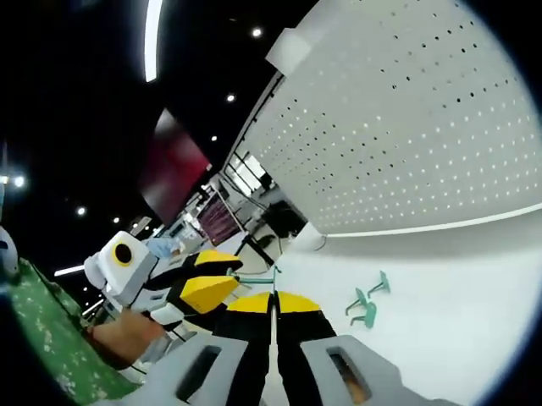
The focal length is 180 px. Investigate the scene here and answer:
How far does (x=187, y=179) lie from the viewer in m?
0.69

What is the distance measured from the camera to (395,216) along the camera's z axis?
0.30 m

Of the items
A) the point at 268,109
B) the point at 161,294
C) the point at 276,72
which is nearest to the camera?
the point at 161,294

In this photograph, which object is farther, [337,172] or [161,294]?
[337,172]

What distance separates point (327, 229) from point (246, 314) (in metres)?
0.46

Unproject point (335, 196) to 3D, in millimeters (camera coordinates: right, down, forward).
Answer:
(139, -28, 387)

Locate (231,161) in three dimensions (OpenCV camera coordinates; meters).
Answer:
(-1.461, -1.637, 5.936)

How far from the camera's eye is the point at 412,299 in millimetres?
182

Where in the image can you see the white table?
(440,313)

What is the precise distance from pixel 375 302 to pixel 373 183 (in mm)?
211

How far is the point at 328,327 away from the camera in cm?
6.4

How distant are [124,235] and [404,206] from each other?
0.43 meters

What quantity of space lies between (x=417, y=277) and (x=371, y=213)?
17.3cm

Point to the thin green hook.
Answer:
(255, 279)

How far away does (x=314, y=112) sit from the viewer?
0.890 feet

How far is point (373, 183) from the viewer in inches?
11.40

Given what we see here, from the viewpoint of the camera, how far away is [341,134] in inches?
10.55

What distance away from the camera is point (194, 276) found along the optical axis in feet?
0.51

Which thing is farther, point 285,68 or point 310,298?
point 285,68
